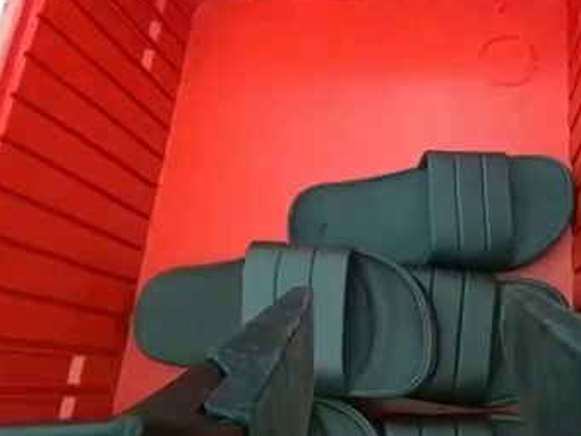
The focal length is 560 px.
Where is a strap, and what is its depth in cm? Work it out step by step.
Location: (467, 175)
Endpoints: (430, 212), (511, 206)
Size in pixels = sqrt((511 - 430)^2 + (212 - 206)^2) = 81 px
Physical size: about 6.2 cm
Depth = focal length * physical size / size in pixels = 560 * 6.2 / 81 = 42.9 cm
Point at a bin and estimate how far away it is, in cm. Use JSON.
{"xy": [257, 42], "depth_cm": 58.0}
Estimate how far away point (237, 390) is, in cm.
6.5
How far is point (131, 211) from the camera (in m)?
0.502
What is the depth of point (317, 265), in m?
0.383
